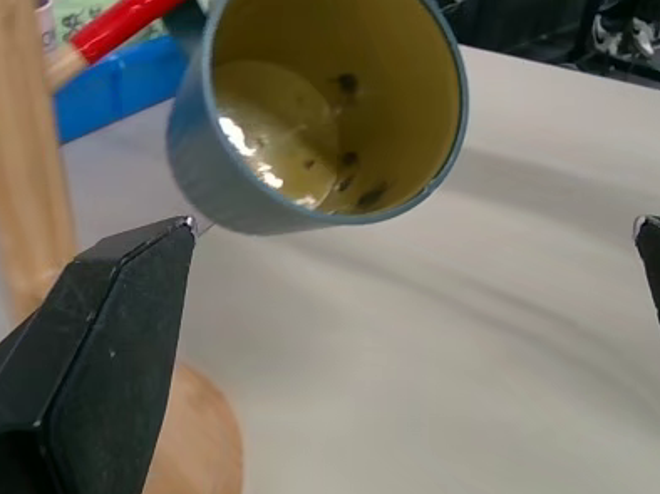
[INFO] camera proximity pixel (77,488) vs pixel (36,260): pixel (77,488)
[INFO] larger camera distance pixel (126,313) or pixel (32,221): pixel (32,221)
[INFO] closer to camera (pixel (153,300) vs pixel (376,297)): pixel (153,300)
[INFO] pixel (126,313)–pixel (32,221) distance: 133 millimeters
